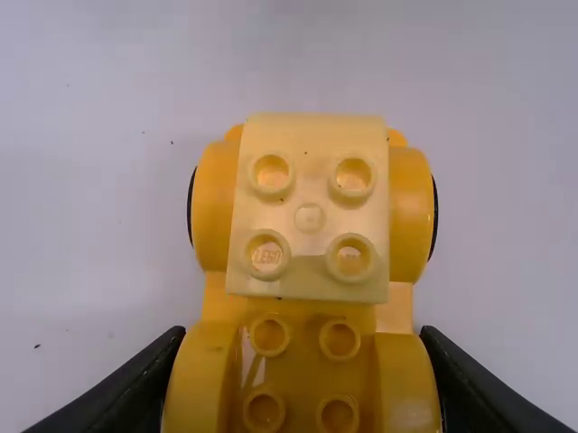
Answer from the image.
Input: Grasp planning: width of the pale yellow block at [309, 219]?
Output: 3.1 centimetres
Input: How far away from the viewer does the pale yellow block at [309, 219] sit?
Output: 7.0 centimetres
